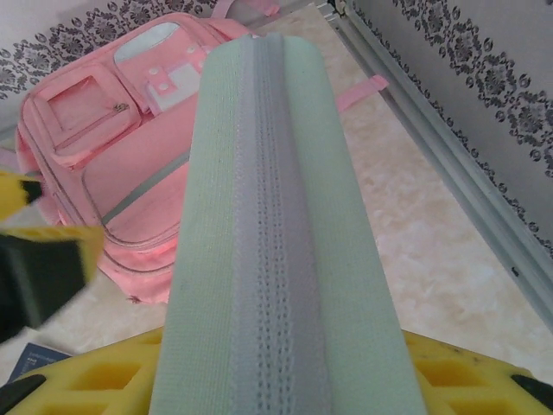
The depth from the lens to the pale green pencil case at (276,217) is 7 cm.
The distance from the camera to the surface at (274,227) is 7 cm.
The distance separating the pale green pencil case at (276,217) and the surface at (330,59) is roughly 53 cm.
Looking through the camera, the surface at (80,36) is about 53 cm away.
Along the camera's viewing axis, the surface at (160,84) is 44 cm out.
